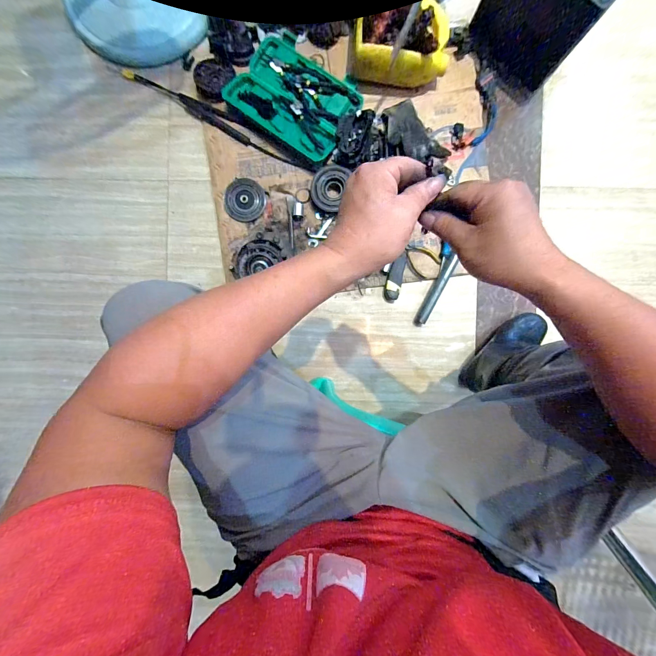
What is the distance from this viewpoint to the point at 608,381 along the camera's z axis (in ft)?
0.876

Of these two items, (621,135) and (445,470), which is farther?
(621,135)

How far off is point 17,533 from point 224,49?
1.025 metres

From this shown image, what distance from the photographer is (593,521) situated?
1.086 ft

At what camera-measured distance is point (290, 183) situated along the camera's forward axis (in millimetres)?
771

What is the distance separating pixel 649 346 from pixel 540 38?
2.556ft

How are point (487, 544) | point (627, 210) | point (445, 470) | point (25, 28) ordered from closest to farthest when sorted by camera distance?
point (487, 544) < point (445, 470) < point (627, 210) < point (25, 28)

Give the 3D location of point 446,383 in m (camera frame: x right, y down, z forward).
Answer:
(0.310, 0.143, 0.784)

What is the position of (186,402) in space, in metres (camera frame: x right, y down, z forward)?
(-0.111, 0.058, 0.236)

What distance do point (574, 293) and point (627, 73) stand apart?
1.074 metres

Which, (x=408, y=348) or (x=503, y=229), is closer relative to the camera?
(x=503, y=229)

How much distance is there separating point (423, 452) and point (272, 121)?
0.806 metres

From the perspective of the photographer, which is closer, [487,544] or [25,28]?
[487,544]

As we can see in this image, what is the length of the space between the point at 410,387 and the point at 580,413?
0.461 metres

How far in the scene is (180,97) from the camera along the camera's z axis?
0.791 m

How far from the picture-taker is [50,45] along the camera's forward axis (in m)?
0.832

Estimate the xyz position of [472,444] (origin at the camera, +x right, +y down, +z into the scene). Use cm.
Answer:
(19.7, 15.8, 40.9)

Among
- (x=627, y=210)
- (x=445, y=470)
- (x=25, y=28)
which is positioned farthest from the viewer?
(x=25, y=28)

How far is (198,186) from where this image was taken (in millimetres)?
788

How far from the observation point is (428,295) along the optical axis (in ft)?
2.510

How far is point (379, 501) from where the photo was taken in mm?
350

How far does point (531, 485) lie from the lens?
35.8 cm

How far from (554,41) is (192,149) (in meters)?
0.853
